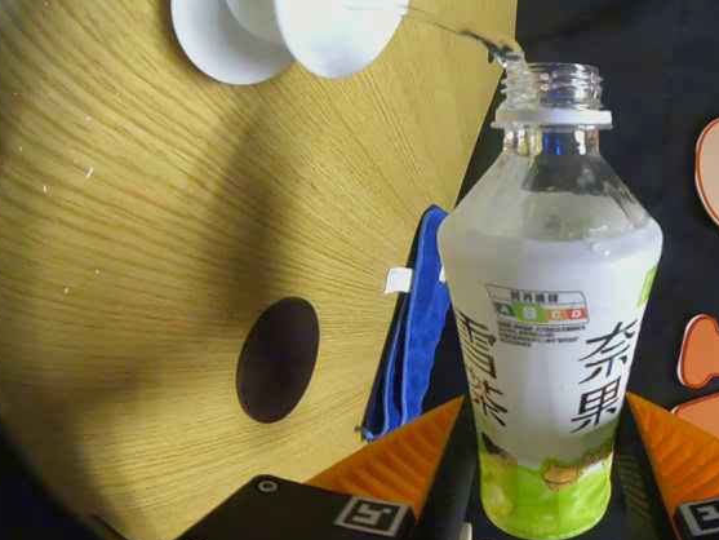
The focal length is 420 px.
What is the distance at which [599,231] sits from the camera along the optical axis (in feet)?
0.24

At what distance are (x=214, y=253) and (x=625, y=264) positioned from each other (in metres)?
0.17

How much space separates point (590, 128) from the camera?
0.253ft

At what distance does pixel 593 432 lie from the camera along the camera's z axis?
9.6cm

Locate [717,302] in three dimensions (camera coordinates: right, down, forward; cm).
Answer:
(45.6, 6.8, 39.4)

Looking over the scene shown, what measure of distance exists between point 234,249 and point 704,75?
740mm

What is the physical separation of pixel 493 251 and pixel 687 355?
1.685 feet

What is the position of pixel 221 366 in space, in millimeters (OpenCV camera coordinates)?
(-81, 59, 217)

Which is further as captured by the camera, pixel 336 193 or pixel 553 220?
pixel 336 193

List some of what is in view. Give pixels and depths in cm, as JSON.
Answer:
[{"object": "stream", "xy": [435, 23], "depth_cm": 32.1}, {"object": "towel", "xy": [416, 336], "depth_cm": 51.2}]

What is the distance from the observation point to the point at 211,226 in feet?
0.59

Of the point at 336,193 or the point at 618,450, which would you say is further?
the point at 336,193

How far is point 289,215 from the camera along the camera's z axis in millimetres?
240

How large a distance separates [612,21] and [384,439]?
77.9 centimetres

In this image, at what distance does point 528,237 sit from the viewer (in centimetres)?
7.8

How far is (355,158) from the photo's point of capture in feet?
0.96

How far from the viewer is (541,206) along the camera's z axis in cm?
7.9

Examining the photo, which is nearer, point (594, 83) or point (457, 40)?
point (594, 83)
